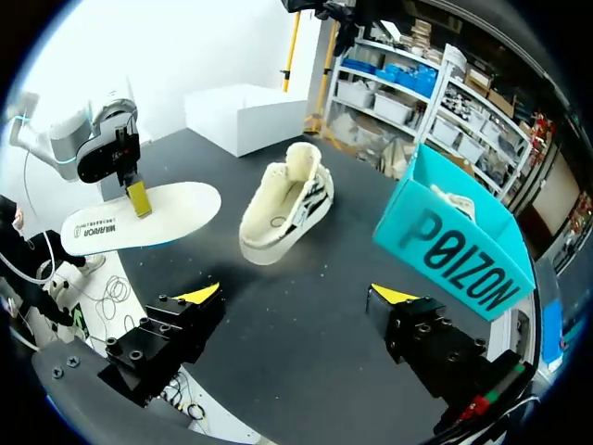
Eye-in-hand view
Query: Say whether pixel (231, 321) is located less than 10 cm from the camera that shot this. (Y/N)
Result: N
Query: Does pixel (193, 230) fall at a range of less than 50 cm from the camera? (Y/N)
Result: Y
Query: Say which is nearer to the lens: pixel (323, 84) or pixel (227, 110).
Result: Pixel (227, 110)
Query: depth from camera for pixel (208, 104)
Round it.
Result: Roughly 47 cm
Query: What's the straight distance from pixel (231, 321) over to pixel (323, 84)? Round it.
Result: Roughly 221 cm
Query: depth of pixel (285, 70)
Round it.
Result: Roughly 122 cm
